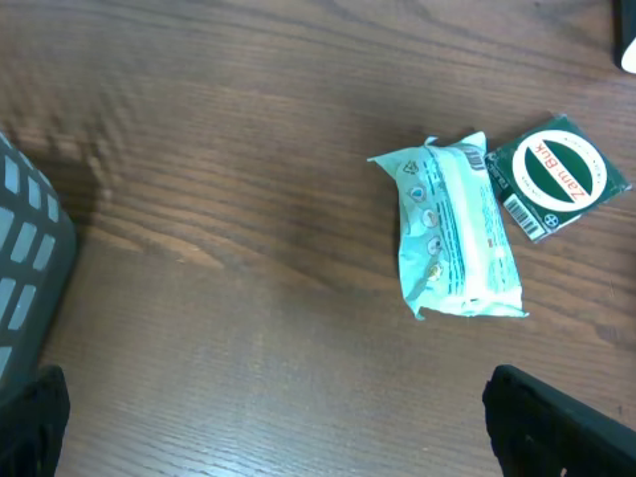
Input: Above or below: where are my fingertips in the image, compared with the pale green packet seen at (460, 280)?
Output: Below
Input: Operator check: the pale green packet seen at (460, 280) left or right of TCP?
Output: Right
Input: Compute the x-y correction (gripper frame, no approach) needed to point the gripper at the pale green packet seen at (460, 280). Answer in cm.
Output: Right 10.8 cm / down 5.8 cm
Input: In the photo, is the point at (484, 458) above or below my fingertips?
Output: Below
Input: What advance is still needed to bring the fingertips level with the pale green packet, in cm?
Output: 14.2 cm
